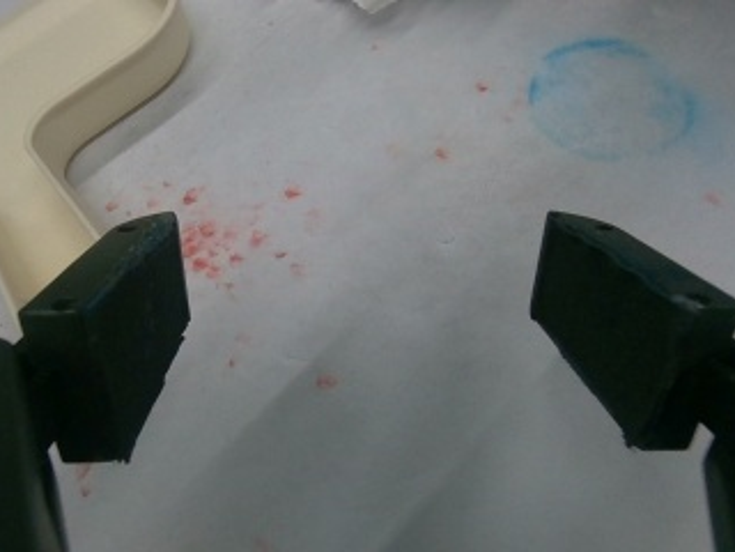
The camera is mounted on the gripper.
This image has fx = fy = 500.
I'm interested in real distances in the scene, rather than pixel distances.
the spot at pixel (722, 449) → the spot at pixel (187, 426) length:
105 mm
the spot at pixel (180, 185) → the spot at pixel (701, 28) length:
171 mm
the spot at pixel (281, 189) → the spot at pixel (499, 484) length:
98 mm
the spot at pixel (180, 185) depth:
155 mm
the spot at pixel (621, 159) depth estimate:
142 mm
camera range to the spot at pixel (701, 28):
162 mm
the spot at pixel (281, 189) depth estimate:
150 mm
the spot at pixel (187, 426) distance from lens:
119 mm
